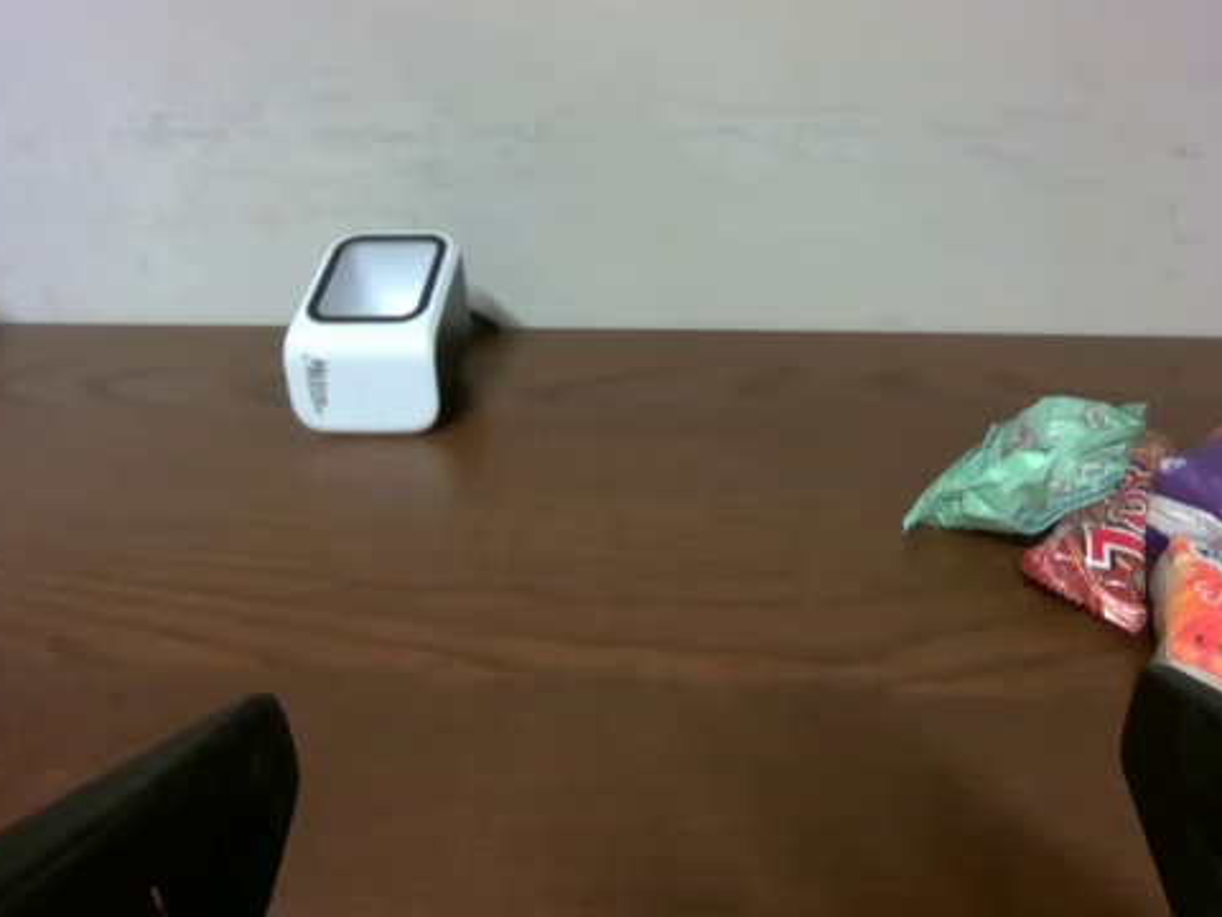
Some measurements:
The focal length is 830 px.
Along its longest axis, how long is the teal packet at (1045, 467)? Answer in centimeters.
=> 11.8
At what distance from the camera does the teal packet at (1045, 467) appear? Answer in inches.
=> 14.7
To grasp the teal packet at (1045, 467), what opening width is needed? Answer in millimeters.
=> 52
